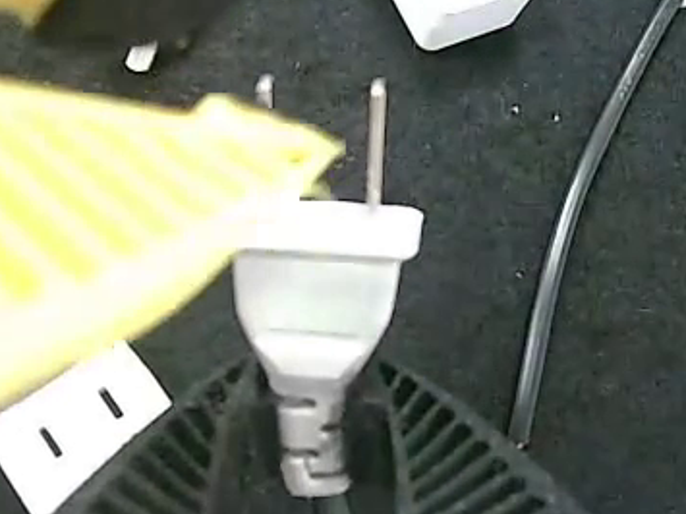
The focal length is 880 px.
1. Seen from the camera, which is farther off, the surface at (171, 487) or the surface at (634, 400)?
the surface at (634, 400)
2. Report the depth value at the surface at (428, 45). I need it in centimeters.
20.9 cm
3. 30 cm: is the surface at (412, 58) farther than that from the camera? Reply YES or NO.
NO
